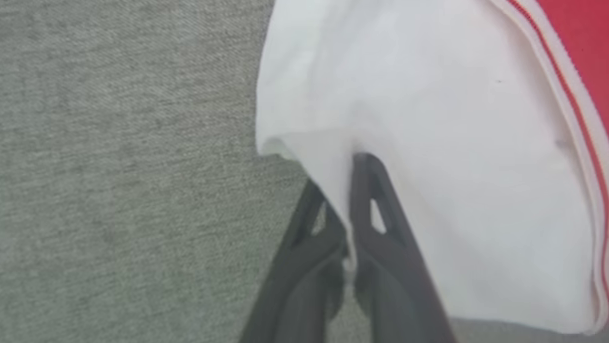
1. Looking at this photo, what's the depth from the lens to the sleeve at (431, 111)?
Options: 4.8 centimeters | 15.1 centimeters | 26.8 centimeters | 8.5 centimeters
15.1 centimeters
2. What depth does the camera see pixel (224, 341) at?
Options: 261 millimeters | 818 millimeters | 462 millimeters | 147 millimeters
147 millimeters
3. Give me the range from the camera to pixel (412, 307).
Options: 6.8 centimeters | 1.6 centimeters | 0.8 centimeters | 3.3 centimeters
6.8 centimeters
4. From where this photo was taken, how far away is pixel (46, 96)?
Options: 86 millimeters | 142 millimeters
142 millimeters
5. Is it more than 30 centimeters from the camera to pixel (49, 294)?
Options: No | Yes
No
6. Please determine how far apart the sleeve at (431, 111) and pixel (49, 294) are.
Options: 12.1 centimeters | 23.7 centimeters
12.1 centimeters
